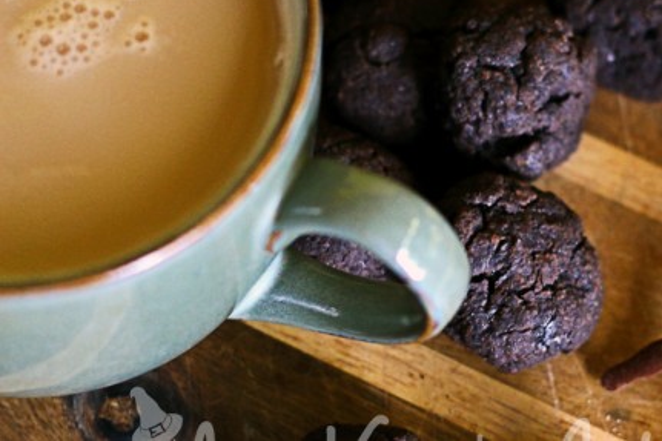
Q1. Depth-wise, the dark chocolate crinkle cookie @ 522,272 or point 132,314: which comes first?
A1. point 132,314

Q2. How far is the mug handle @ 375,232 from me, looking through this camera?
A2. 13 inches

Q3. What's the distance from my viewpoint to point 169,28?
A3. 14 inches

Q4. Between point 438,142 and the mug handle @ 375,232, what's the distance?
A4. 4 inches

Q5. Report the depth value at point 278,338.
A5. 16 inches

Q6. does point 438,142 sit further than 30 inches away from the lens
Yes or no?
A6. no

